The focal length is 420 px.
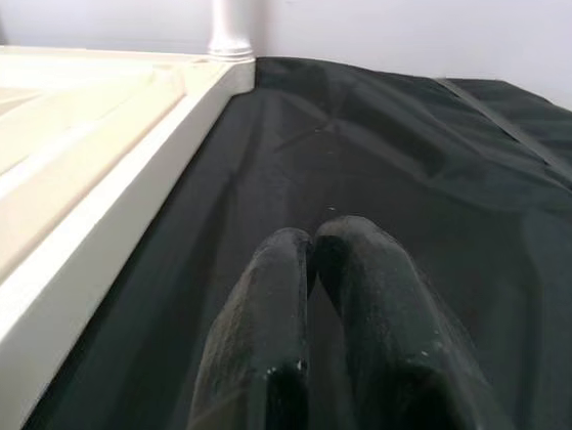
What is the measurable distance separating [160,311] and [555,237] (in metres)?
0.22

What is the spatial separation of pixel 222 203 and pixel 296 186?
54 millimetres

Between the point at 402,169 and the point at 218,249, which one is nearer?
the point at 218,249

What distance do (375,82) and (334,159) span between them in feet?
0.59

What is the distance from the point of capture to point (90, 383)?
150 mm

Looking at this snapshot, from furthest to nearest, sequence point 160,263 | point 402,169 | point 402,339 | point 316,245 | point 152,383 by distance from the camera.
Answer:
point 402,169
point 160,263
point 152,383
point 316,245
point 402,339

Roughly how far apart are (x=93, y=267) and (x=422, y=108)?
33.7 cm

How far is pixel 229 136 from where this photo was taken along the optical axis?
1.142 feet

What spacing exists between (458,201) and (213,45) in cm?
32.4

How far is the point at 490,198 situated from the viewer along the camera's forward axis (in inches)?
10.64

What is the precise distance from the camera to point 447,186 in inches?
11.18

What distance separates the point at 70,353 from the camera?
0.16 m

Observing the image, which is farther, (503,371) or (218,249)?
(218,249)

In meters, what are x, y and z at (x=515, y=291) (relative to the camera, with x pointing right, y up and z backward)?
(0.108, -0.036, -0.197)

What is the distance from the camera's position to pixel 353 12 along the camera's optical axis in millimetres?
490

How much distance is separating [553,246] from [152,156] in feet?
0.76

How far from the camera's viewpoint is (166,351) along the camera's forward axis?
6.48 inches

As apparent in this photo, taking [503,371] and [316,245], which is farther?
[503,371]

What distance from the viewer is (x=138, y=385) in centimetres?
15.1

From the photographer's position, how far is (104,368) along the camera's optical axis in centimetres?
15.6

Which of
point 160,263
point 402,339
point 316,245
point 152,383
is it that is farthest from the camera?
point 160,263

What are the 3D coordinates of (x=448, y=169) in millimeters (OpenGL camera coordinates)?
(120, 34, -305)

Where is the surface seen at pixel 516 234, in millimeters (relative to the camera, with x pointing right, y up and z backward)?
(130, -11, -234)
